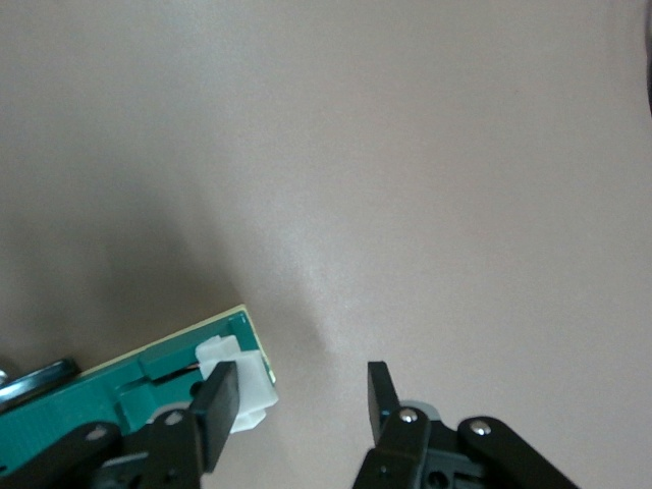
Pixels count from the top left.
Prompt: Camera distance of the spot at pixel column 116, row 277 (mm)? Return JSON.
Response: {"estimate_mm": 209}

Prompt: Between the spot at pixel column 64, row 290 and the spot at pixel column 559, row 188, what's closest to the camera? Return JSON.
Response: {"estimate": "spot at pixel column 64, row 290"}

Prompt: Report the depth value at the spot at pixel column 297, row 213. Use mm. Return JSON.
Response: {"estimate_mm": 232}

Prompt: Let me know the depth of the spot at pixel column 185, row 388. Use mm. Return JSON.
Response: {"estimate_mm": 171}

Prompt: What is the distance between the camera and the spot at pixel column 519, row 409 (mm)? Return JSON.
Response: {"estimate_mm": 261}

